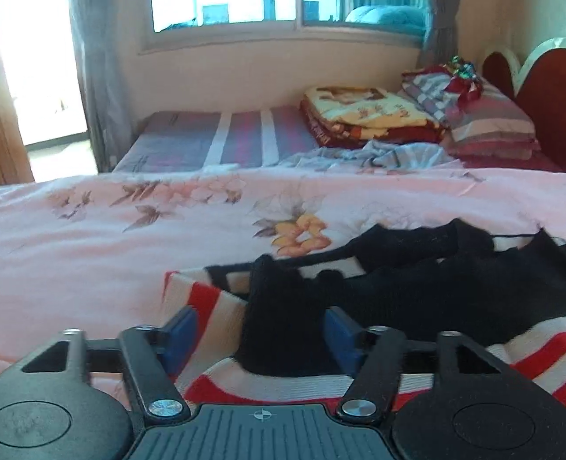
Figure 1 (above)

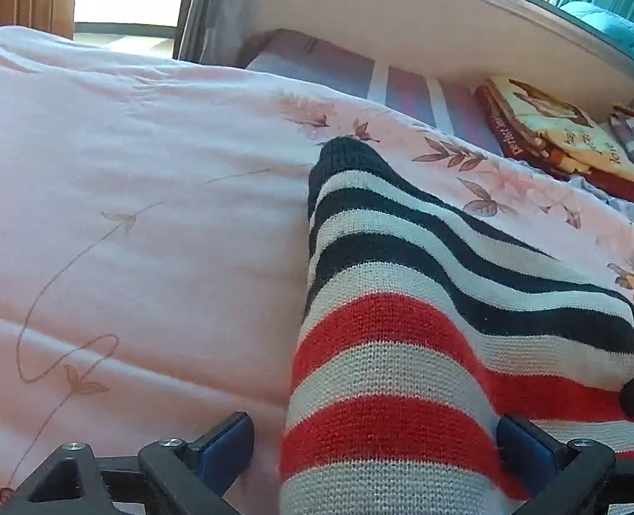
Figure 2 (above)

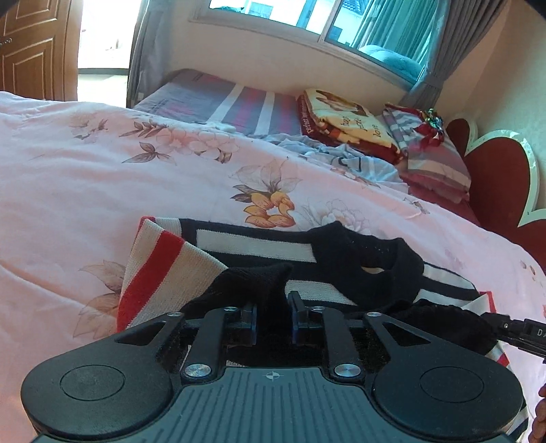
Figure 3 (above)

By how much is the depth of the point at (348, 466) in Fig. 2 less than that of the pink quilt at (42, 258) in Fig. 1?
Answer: 19.2cm
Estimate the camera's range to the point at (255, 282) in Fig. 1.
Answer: 23.0cm
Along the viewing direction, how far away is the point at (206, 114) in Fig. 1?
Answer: 162.9cm
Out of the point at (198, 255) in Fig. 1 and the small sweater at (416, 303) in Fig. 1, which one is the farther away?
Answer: The point at (198, 255) in Fig. 1
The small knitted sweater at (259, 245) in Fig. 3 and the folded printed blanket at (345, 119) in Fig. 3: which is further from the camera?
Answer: The folded printed blanket
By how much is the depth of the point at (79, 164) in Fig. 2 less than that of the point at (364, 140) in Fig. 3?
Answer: 88.7cm
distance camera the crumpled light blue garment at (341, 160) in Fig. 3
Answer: 85.6cm
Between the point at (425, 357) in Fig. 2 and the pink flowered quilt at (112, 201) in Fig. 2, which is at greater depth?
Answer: The pink flowered quilt at (112, 201) in Fig. 2
